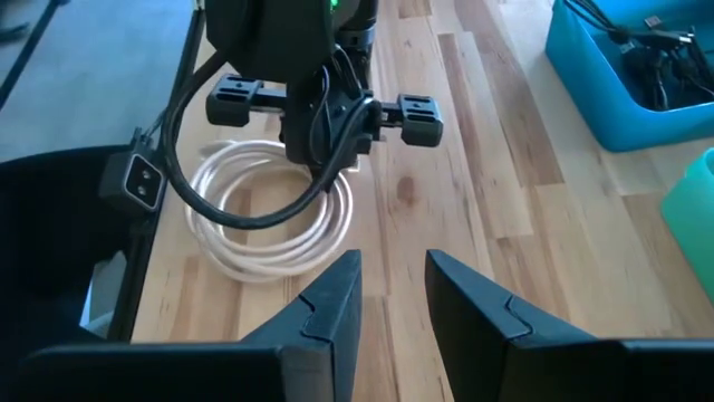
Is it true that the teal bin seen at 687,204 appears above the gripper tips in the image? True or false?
True

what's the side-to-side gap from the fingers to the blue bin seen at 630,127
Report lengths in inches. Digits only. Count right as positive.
+9.0

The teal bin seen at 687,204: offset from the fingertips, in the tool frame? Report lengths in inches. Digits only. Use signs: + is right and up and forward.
(+10.0, -2.0, +7.0)

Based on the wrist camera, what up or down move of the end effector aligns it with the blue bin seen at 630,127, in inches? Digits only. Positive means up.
+0.2

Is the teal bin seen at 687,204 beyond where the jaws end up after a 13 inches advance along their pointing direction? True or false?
False

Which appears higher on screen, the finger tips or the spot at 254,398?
The finger tips

